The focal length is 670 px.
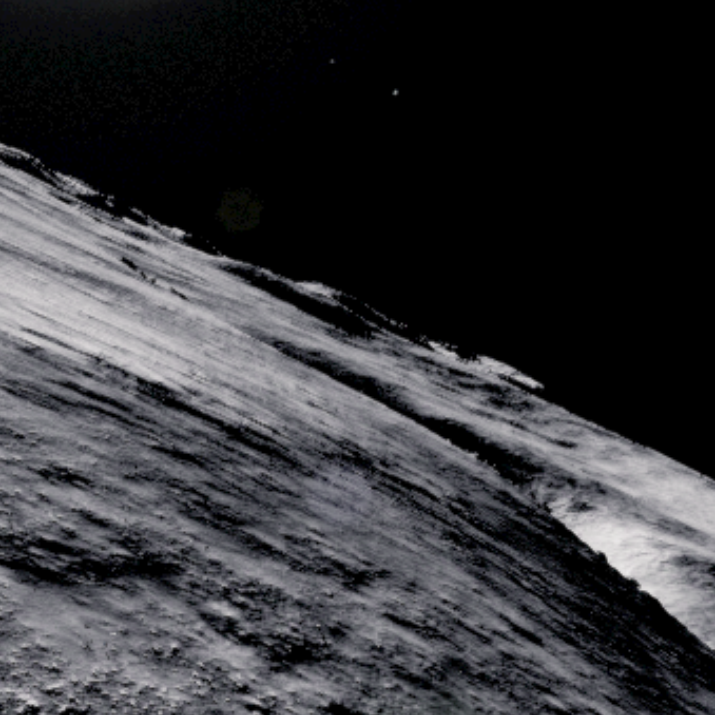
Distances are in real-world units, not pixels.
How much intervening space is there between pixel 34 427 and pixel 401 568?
8.57 meters

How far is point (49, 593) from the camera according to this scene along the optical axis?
6.90m

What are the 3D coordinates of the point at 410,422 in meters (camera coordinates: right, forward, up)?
(3.06, 43.25, -4.11)

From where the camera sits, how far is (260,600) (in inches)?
381

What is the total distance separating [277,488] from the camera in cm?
1548

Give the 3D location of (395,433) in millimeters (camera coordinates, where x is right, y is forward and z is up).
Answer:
(1735, 35127, -3884)

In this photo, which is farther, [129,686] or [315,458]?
[315,458]

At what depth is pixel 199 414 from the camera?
17.7m

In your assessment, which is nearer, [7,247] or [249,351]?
[7,247]

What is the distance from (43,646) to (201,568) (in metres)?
3.51

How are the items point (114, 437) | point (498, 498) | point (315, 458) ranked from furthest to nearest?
point (498, 498) → point (315, 458) → point (114, 437)

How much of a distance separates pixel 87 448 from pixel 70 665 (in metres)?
5.67

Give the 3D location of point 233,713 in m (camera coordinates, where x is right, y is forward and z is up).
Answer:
(-1.30, 6.88, -3.62)

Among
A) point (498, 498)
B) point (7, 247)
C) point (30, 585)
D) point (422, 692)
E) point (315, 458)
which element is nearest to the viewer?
point (30, 585)

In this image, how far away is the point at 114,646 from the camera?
6737mm

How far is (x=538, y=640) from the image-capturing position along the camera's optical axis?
17090 millimetres

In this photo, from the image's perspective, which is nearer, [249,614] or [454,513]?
[249,614]

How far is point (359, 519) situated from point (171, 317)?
21942 mm

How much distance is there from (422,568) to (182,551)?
817 cm

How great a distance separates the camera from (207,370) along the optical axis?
24.7 meters

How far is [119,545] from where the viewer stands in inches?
345

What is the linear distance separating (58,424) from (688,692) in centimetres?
2175

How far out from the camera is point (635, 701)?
1780cm
